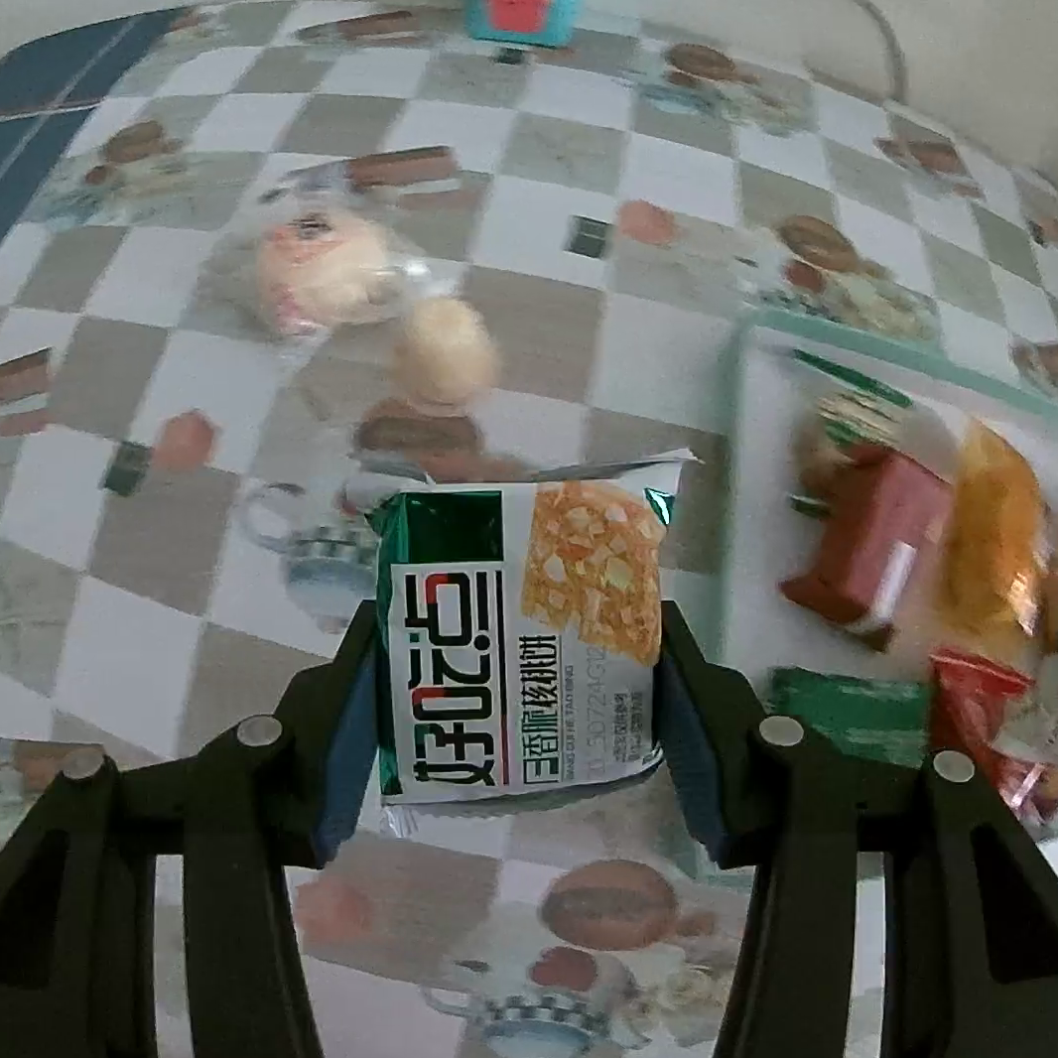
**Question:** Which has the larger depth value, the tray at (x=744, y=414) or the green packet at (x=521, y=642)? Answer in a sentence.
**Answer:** The tray is the farther one.

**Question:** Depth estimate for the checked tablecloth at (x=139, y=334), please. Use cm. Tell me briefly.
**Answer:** 25.5 cm or so.

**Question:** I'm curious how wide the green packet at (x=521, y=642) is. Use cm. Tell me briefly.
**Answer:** Around 4.8 cm across.

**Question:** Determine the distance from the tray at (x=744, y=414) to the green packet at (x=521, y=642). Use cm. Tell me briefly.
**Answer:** Around 19.0 cm, point to point.

